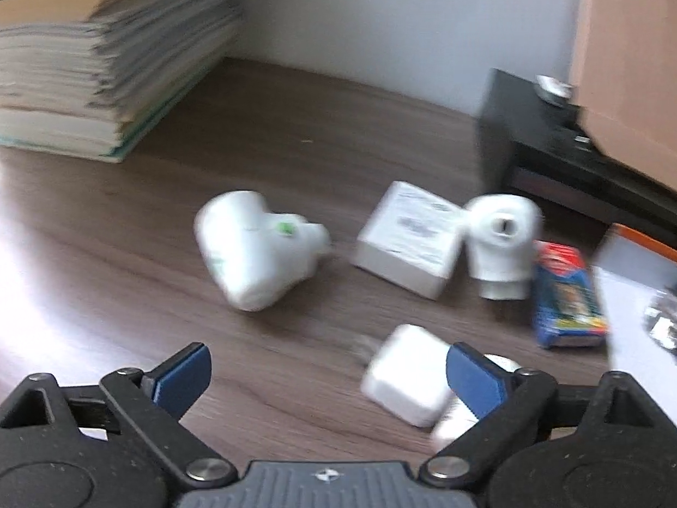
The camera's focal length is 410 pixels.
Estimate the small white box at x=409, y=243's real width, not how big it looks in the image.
around 6.4 cm
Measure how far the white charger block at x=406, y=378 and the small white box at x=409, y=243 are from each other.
around 9.8 cm
